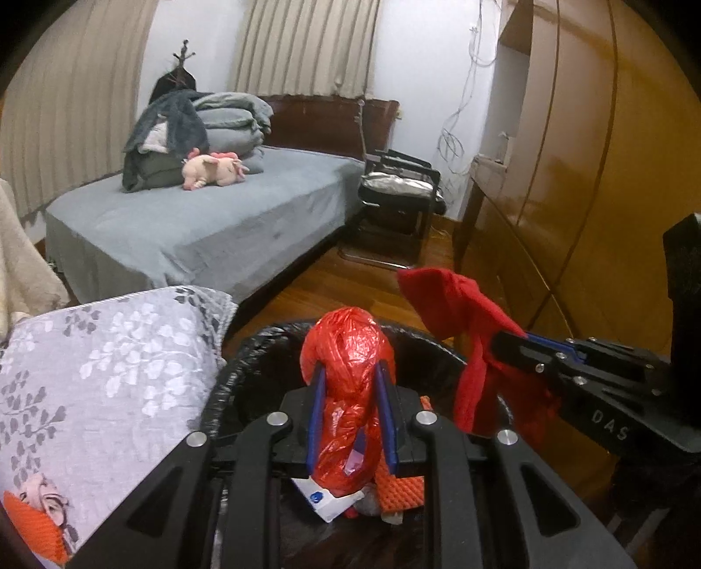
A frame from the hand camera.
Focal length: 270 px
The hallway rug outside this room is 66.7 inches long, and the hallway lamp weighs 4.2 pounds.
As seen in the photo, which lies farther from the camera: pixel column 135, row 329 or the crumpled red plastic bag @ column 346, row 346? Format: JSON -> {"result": "pixel column 135, row 329"}
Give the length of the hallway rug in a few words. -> 66.7 inches long
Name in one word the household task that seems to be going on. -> Tidying
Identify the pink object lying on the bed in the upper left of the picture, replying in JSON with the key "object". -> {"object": "stuffed toy pig"}
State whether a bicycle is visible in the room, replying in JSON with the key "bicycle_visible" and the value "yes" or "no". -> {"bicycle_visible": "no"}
